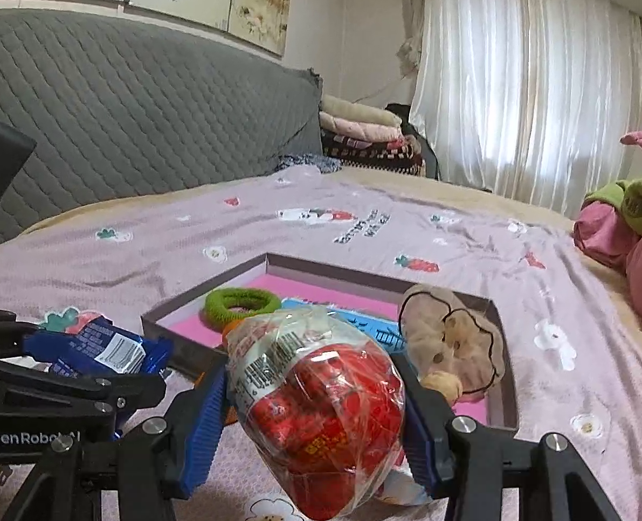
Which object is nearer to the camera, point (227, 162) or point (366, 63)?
point (227, 162)

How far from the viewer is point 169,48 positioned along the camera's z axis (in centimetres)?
81.6

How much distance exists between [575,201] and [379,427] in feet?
10.23

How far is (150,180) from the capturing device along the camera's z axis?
85.0 centimetres

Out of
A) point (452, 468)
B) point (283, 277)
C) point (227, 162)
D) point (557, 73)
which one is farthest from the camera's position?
point (557, 73)

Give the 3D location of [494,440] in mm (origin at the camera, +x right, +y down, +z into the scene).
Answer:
(43, 44, 65)

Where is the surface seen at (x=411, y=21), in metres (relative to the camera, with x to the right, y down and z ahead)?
(0.822, -2.148, 2.314)

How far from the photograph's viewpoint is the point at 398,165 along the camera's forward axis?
1961 mm

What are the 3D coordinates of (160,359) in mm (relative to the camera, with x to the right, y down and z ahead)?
(-89, 54, 162)

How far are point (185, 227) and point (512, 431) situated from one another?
58.3cm

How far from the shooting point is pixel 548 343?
31.9 cm

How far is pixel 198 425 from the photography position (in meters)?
0.07

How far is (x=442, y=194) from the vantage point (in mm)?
1280

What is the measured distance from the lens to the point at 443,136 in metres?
2.50

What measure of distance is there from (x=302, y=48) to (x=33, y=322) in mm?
2333

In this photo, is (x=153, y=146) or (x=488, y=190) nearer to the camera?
(x=153, y=146)

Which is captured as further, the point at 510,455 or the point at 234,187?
the point at 234,187

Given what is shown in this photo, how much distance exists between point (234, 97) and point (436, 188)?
0.96 metres

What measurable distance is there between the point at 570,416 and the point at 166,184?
3.457ft

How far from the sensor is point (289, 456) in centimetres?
7.6

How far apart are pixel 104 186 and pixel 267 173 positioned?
2.684 feet

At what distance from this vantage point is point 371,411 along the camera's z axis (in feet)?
0.27

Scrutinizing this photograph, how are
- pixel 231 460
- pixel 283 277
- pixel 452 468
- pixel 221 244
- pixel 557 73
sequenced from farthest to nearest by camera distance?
pixel 557 73, pixel 221 244, pixel 283 277, pixel 231 460, pixel 452 468
